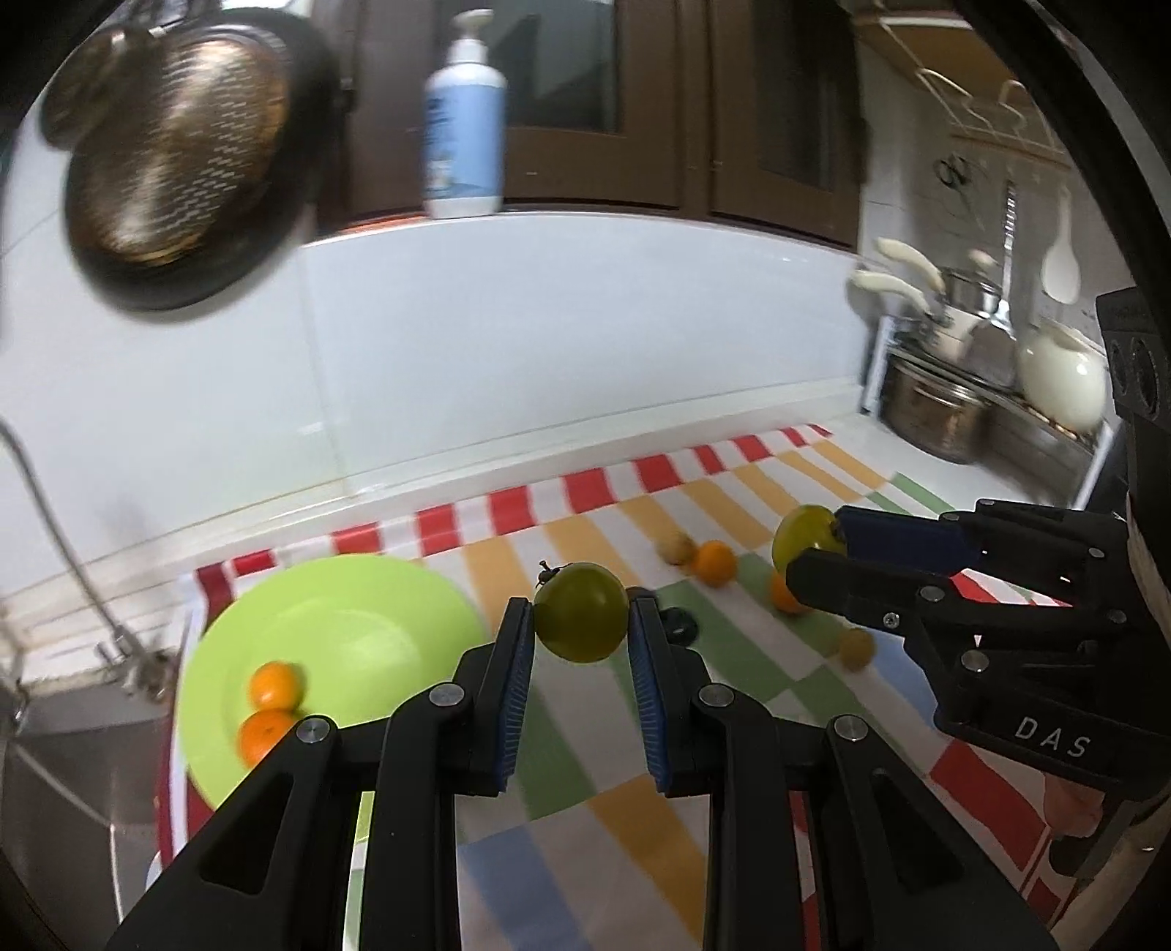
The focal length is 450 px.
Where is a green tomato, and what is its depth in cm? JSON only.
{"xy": [579, 609], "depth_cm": 11.9}
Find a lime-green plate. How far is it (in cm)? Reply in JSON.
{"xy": [372, 628], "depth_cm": 26.8}
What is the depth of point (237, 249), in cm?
18.6
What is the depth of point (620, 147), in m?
0.342
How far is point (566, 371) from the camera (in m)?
0.374
